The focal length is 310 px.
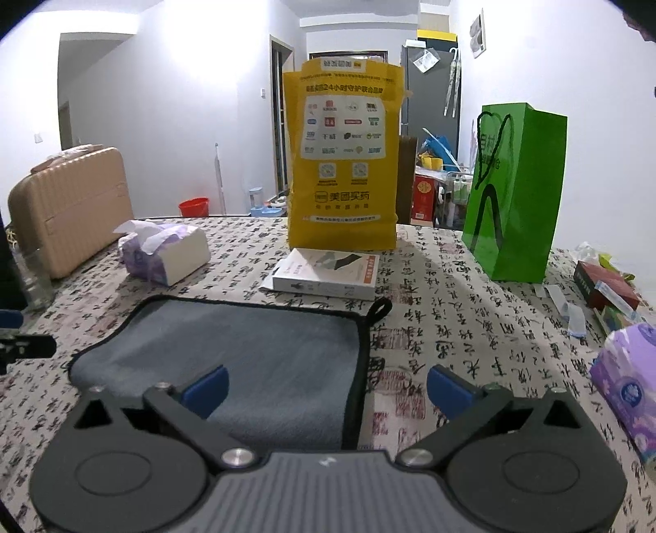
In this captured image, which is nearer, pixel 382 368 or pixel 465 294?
pixel 382 368

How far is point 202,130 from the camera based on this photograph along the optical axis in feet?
7.873

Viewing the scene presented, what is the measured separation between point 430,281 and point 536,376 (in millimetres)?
202

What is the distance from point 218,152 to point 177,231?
2.555 m

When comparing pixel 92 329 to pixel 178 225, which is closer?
pixel 92 329

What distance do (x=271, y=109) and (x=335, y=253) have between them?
3.294m

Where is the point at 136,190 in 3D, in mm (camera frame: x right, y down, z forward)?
(-2195, -1207, 2818)

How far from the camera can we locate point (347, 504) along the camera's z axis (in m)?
0.043

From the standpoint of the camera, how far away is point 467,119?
2085 mm

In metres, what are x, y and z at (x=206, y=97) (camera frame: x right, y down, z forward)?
(-1.142, -1.839, 2.224)

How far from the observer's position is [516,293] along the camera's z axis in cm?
37.9

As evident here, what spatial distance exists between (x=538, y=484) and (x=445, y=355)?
0.260 m

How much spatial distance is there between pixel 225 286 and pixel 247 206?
2.631 meters

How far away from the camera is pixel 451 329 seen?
320 millimetres

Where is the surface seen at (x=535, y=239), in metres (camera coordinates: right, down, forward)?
(0.301, -0.083, 0.365)

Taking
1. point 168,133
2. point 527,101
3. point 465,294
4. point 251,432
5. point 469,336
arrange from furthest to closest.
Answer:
point 168,133
point 527,101
point 465,294
point 469,336
point 251,432

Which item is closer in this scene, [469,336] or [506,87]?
[469,336]

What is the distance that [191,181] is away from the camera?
268.6 cm

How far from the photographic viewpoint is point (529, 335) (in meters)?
0.302

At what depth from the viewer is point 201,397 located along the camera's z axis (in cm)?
10.2

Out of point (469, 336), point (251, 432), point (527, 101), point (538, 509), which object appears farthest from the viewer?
point (527, 101)

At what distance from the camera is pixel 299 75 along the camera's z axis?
0.355 metres

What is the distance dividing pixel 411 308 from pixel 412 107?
2.772 metres
